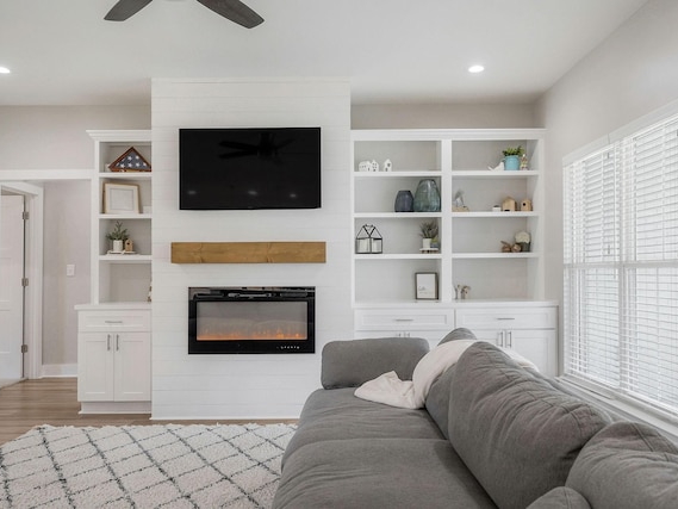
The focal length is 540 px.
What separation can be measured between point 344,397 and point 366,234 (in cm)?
250

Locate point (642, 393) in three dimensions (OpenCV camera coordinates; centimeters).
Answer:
(179, 82, 319)

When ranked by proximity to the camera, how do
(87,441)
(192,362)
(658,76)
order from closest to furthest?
(658,76)
(87,441)
(192,362)

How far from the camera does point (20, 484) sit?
9.76ft

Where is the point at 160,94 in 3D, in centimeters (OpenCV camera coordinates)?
(-145, -130, 443)

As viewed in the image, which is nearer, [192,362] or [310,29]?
[310,29]

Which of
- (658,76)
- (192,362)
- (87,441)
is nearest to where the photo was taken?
(658,76)

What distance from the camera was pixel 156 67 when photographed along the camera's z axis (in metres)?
4.17

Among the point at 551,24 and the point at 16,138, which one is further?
the point at 16,138

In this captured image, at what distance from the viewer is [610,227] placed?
11.7ft

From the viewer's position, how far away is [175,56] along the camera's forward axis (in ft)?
13.0

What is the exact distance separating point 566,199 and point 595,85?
89cm

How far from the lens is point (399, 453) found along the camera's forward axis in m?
1.87

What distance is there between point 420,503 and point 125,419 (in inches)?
141

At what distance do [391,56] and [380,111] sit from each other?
3.87ft

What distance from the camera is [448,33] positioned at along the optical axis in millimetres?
3594

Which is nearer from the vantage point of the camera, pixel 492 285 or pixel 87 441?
pixel 87 441

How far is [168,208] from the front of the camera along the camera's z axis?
4.41 m

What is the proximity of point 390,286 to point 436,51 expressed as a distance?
7.04 feet

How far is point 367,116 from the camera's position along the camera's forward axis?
5154 millimetres

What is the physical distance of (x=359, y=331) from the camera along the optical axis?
4432 millimetres

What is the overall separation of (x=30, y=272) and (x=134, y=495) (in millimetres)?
4096

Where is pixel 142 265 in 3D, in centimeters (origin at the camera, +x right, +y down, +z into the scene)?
(-187, 10, 518)
